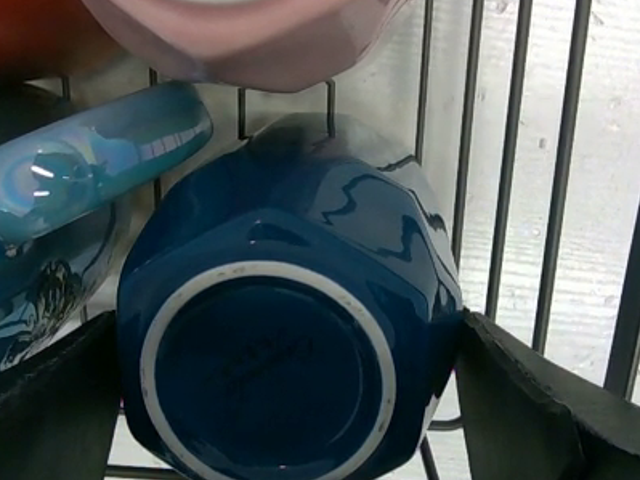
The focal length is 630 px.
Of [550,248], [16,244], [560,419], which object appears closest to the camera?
[560,419]

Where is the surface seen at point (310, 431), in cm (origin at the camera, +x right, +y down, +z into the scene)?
(-0.2, 3.5, 11.5)

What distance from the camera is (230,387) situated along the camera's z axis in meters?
0.114

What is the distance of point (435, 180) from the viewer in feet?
0.777

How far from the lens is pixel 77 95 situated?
0.761 feet

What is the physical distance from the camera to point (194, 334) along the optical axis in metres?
0.112

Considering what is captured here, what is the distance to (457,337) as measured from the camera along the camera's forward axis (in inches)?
5.38

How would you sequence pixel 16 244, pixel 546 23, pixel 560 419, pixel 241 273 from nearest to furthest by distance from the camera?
pixel 560 419
pixel 241 273
pixel 16 244
pixel 546 23

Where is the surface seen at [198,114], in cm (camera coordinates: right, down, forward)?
(-3.0, -3.1, 15.5)

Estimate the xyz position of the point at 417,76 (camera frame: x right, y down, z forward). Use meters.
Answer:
(0.036, -0.059, 0.228)

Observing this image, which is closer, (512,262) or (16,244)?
(16,244)

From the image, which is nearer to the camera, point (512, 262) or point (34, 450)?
point (34, 450)

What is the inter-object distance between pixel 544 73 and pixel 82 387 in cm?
18.7

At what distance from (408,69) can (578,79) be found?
0.201 ft

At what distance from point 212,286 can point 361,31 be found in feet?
0.171

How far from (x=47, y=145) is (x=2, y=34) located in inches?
1.55

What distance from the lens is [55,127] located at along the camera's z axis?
4.89 inches

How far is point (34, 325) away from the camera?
14.2 cm

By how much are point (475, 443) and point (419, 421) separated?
0.065 ft

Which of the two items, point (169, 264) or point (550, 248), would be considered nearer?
point (169, 264)

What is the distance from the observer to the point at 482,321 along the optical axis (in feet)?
0.436

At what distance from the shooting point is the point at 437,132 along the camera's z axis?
232 mm

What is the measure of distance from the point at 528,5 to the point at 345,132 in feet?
0.285
